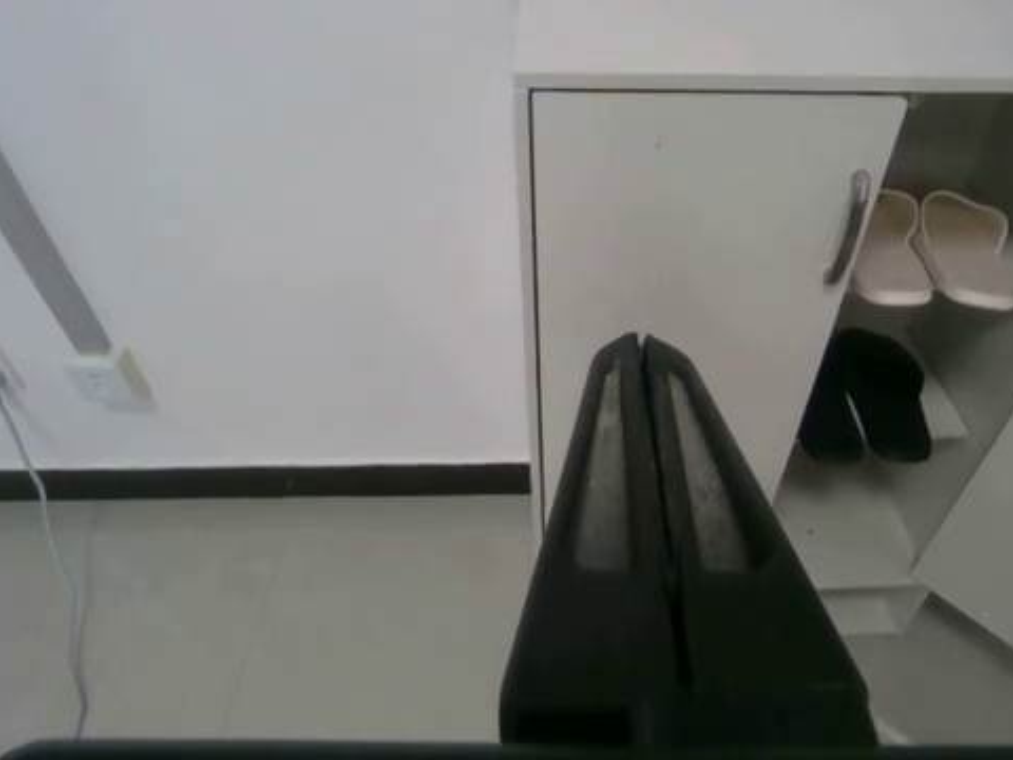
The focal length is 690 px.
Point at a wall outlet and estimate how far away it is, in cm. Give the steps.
Position in the image: (106, 376)
Opposite edges: (77, 386), (138, 371)
Size in the image = √((138 − 77)² + (386 − 371)²) = 63 px
Actual size ≈ 7.7 cm
Distance from the camera = focal length × actual size / size in the image = 690 × 7.7 / 63 = 84.3 cm
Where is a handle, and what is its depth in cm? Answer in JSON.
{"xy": [862, 180], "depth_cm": 44.0}
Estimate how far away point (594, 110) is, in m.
0.40
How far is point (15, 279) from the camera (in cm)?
77.0
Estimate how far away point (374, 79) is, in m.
0.64
